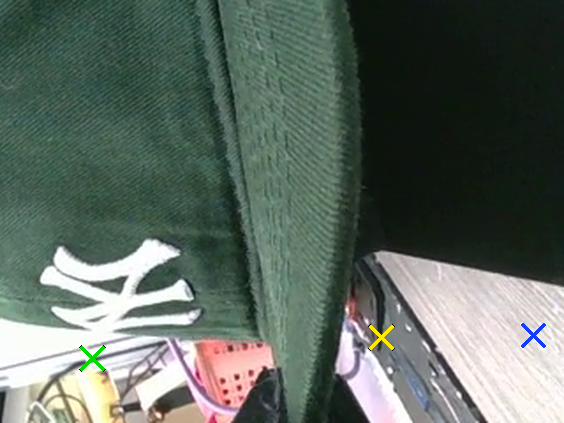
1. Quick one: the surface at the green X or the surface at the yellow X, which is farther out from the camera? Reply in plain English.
In this photo, of the surface at the yellow X and the surface at the green X, the more distant one is the surface at the green X.
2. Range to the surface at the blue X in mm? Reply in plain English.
Seen from the camera, the surface at the blue X lies at a depth of 340 mm.
